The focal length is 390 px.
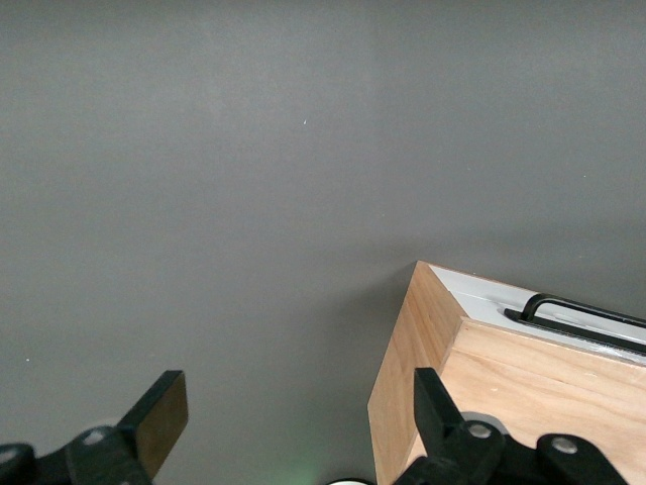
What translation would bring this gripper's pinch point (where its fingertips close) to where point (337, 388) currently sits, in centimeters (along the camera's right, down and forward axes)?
(2.9, 16.7, 46.7)

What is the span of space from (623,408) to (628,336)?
9.7 cm

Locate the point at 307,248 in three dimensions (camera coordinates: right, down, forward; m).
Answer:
(-0.027, 0.002, 0.574)

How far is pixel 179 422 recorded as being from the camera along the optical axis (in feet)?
0.476

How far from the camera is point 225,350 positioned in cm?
61.9

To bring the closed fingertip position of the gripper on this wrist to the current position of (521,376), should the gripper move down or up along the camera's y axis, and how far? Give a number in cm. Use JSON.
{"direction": "down", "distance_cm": 6.5}

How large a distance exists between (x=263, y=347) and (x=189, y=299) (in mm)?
137

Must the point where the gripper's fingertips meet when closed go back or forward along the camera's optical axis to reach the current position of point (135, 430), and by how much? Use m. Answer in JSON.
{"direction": "back", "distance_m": 0.050}

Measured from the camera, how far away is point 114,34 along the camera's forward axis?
1.666 ft

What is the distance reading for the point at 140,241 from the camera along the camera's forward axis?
577mm

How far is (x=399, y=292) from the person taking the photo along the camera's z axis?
1.931 feet

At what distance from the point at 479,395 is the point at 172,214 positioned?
0.460 m

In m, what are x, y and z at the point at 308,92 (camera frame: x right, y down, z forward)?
(-0.024, -0.206, 0.521)

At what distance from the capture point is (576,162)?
536 millimetres

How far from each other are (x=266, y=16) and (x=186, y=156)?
0.695 feet

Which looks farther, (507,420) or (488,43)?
(488,43)

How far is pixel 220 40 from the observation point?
50.7 centimetres

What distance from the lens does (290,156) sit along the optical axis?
542 millimetres

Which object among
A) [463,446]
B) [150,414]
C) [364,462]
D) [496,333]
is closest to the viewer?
[463,446]

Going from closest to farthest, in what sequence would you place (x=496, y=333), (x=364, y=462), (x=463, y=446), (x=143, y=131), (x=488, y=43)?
(x=463, y=446) < (x=496, y=333) < (x=488, y=43) < (x=143, y=131) < (x=364, y=462)

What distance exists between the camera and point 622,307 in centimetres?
58.6

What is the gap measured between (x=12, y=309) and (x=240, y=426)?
0.406m

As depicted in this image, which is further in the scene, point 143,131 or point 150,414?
point 143,131

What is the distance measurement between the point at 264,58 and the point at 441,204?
12.25 inches

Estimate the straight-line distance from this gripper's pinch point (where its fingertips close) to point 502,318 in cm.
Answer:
30.9

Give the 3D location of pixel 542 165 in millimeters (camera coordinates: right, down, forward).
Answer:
(300, -113, 538)
